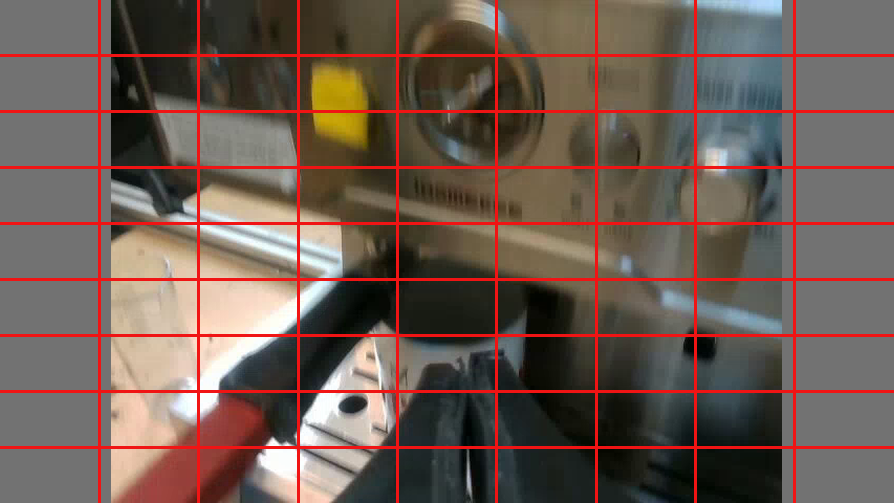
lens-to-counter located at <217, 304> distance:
58.0 cm
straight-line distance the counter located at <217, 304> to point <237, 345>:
6.6 cm
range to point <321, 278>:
57.1 cm
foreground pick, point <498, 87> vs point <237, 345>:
point <498, 87>
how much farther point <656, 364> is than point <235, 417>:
12.9 cm
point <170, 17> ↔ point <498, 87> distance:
12.3 cm
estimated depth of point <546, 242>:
21.2 cm
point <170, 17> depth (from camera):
22.7 cm
